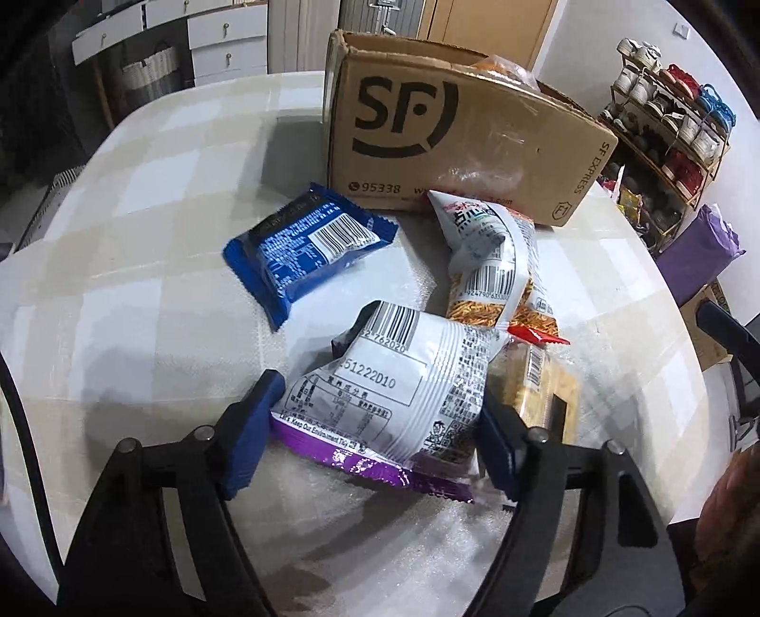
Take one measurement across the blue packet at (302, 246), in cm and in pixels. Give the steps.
Physical span ~ 7.8 cm
Edge pixels: (247, 289), (357, 205)
Span in pixels = sqrt((357 - 247)**2 + (289 - 205)**2) = 138 px
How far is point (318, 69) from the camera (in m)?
1.057
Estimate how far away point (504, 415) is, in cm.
8.4
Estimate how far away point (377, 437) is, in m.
0.093
